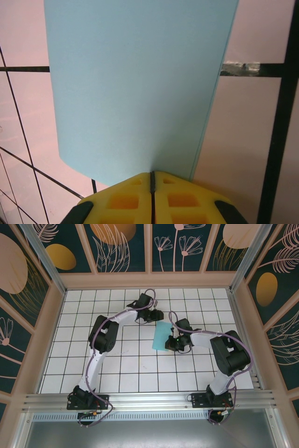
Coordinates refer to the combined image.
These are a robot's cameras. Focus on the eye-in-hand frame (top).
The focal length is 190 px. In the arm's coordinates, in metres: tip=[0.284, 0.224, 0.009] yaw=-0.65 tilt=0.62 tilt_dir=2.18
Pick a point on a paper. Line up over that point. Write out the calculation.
Paper: pixel (136, 84)
Spot straight below the gripper: (154, 180)
Gap right in the picture ≈ -0.008 m
Gap up in the picture ≈ 0.049 m
Picture right, in the arm's axes = (cos(yaw), sin(yaw)) = (cos(-0.65), sin(-0.65)) = (0.796, -0.605)
Picture up, in the arm's axes = (-sin(yaw), cos(yaw)) = (0.605, 0.796)
Move = gap right * picture right + gap up * picture up = -0.008 * (0.796, -0.605) + 0.049 * (0.605, 0.796) = (0.023, 0.044) m
Goal = tip + move = (0.284, 0.224) + (0.023, 0.044) = (0.307, 0.268) m
Distance to move = sqrt(0.023^2 + 0.044^2) = 0.050 m
Lined up before moving (within 0.02 m)? 0.050 >= 0.02, so no
